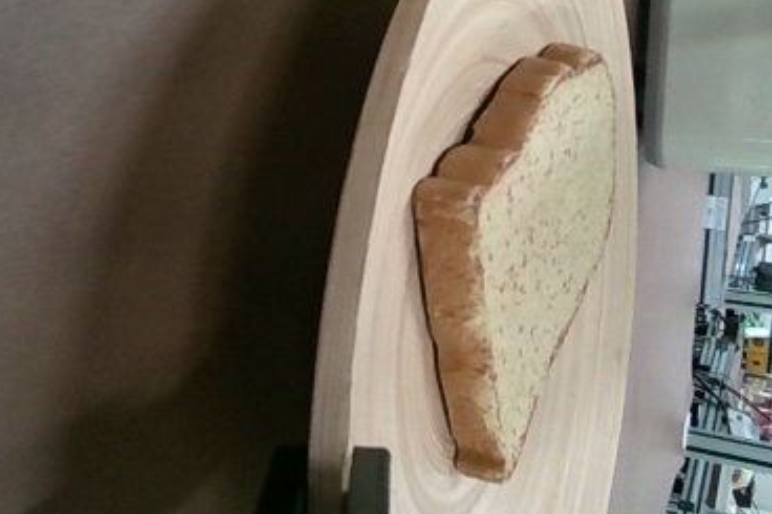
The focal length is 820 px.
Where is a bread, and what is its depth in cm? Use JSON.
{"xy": [515, 200], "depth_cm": 24.3}
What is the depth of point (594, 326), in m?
0.371
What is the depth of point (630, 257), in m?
0.400
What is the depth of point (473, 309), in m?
0.235
